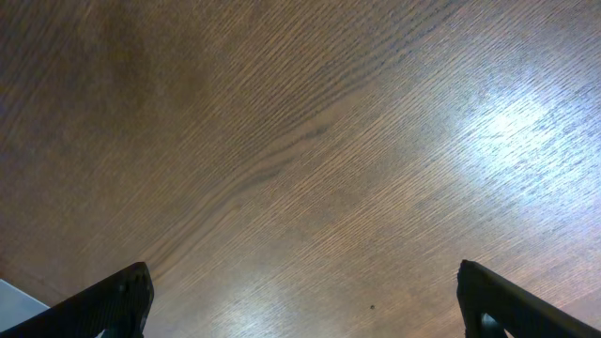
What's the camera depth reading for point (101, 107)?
9.0 inches
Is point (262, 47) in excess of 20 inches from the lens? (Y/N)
N
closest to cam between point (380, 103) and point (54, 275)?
point (380, 103)
